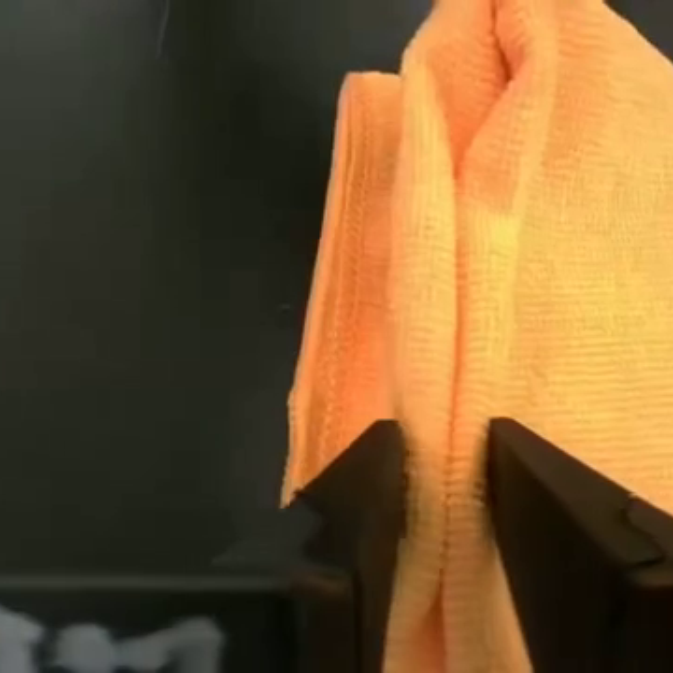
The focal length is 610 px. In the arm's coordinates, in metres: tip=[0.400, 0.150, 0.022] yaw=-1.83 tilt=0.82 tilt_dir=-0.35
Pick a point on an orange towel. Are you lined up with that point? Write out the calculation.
Orange towel: at (440, 404)
Spot straight below the gripper: (440, 441)
Offset right in the picture ≈ -0.002 m
Offset up in the picture ≈ 0.004 m
Picture right, in the arm's axes = (cos(yaw), sin(yaw)) = (cos(-1.83), sin(-1.83)) = (-0.256, -0.967)
Picture up, in the arm's axes = (-sin(yaw), cos(yaw)) = (0.967, -0.256)
Move = offset right × picture right + offset up × picture up = -0.002 × (-0.256, -0.967) + 0.004 × (0.967, -0.256) = (0.004, 0.001) m
Goal = tip + move = (0.400, 0.150) + (0.004, 0.001) = (0.404, 0.151) m
Distance to move = √(0.004² + 0.001²) = 0.004 m
Lined up (within 0.02 m)? 0.004 < 0.02, so yes
